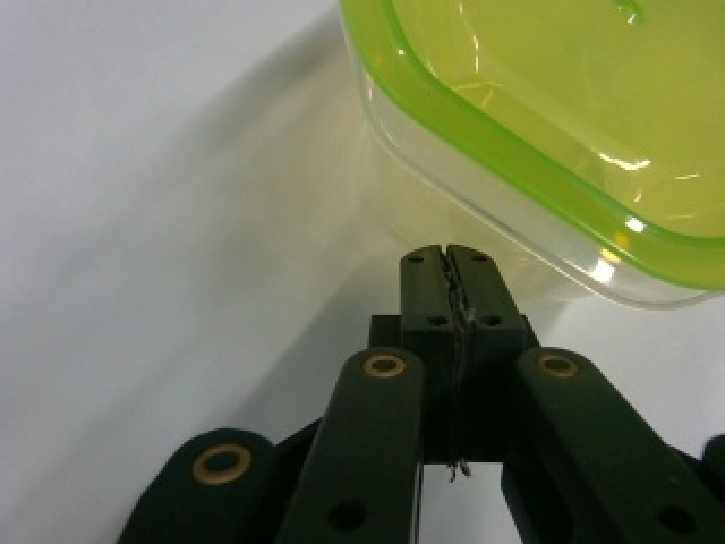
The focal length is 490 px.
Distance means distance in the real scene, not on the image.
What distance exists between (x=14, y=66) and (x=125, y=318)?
2.90 inches

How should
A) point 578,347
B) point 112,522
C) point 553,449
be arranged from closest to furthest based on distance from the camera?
point 553,449 → point 112,522 → point 578,347

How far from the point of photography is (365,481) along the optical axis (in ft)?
0.170

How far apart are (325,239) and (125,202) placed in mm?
48

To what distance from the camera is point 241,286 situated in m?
0.117

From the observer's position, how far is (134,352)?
0.109 metres

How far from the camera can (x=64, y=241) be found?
0.115 meters

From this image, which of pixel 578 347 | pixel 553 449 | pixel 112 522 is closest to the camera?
pixel 553 449

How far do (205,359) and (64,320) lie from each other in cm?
3.0

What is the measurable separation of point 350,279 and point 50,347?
65 mm

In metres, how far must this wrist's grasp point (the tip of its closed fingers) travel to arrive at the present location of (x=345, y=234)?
0.031

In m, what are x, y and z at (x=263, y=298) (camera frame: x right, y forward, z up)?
(-0.023, 0.117, -0.006)

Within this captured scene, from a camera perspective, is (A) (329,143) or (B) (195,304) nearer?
(B) (195,304)

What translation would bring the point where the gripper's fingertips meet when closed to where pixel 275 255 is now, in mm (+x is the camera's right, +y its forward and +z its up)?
(-39, 9, 12)

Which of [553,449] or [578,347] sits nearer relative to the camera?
[553,449]

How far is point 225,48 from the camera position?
14.2cm

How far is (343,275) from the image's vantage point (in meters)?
0.123

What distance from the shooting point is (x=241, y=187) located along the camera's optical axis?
0.127 m

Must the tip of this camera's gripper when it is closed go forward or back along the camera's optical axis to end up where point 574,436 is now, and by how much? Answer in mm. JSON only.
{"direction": "back", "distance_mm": 56}

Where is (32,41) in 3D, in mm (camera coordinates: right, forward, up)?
(-85, 133, 60)

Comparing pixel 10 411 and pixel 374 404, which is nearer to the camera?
pixel 374 404

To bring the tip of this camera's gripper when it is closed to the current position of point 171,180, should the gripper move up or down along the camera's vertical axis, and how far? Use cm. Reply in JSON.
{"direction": "up", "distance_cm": 3.0}

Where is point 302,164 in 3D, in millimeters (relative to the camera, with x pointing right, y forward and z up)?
(-16, 132, 29)

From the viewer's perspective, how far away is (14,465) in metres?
0.098

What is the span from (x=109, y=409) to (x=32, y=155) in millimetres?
64

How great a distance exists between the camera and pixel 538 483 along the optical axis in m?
0.070

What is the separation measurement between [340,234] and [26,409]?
76 millimetres
